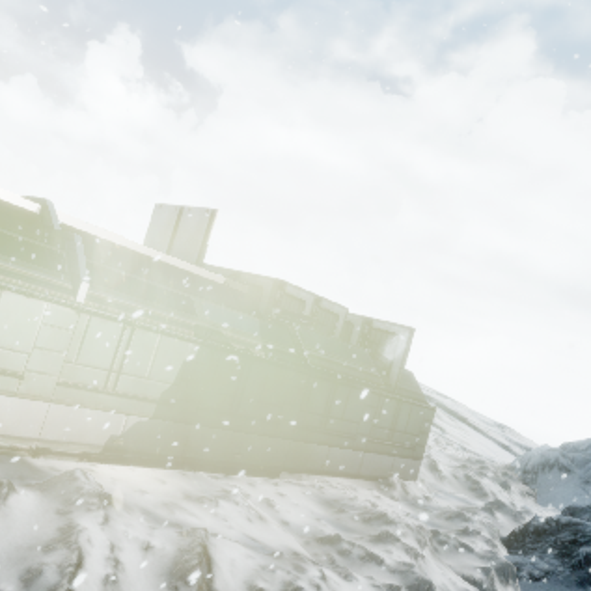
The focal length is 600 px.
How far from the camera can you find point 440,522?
718 inches

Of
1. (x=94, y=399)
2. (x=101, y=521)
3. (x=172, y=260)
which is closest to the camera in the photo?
(x=101, y=521)

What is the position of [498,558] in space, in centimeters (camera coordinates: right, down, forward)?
(480, 642, 1613)

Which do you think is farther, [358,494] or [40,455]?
[358,494]

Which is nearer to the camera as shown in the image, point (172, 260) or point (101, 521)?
point (101, 521)

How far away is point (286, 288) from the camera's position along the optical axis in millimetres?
17854

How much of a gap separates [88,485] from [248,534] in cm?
351

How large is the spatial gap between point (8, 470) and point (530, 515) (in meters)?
21.2

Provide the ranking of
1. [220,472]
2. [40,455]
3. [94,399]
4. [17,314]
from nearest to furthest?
1. [17,314]
2. [40,455]
3. [94,399]
4. [220,472]

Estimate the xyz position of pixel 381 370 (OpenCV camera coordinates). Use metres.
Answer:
(2.62, 2.40, 20.41)

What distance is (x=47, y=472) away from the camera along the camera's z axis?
33.0ft

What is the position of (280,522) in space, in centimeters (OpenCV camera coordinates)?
(-41, 477, 1297)

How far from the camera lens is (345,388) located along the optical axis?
17.5 m

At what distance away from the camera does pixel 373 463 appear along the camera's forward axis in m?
19.3

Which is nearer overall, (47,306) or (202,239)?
(47,306)

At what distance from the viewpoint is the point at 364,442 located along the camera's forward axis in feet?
61.3

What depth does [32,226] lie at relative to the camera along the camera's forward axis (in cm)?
1209

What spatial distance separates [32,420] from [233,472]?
5704 mm

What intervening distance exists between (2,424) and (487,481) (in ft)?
73.1

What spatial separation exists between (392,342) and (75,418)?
12100 millimetres

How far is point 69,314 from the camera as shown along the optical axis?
34.5 ft

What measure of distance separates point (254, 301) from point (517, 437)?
152 ft

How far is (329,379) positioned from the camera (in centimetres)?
1684
